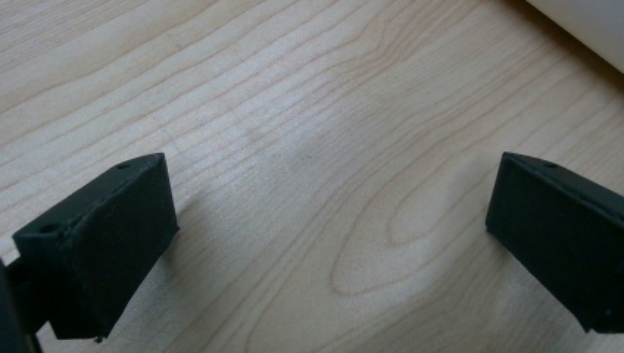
(1) Is the separation between point (209, 336) and the camera under 7.6 inches?
Solution: yes
(2) From where this photo was taken, how far away is point (423, 94)? Tell me briefly.
Solution: 4.5 inches from the camera.
(3) Could you figure out which of point (548, 133) and point (517, 211) is farther away? Tell me briefly.
Solution: Probably point (548, 133).
(4) How far away from the viewer does point (127, 134) sit? Tell me briefly.
Solution: Somewhere near 4.2 inches.
(5) Can you estimate how far point (209, 336) is from point (423, 94)? Tell me briefly.
Solution: Straight line: 4.0 inches.
(6) Next, the distance between point (293, 30) and point (548, 133). Tell me briefly.
Solution: Best guess: 3.9 inches.
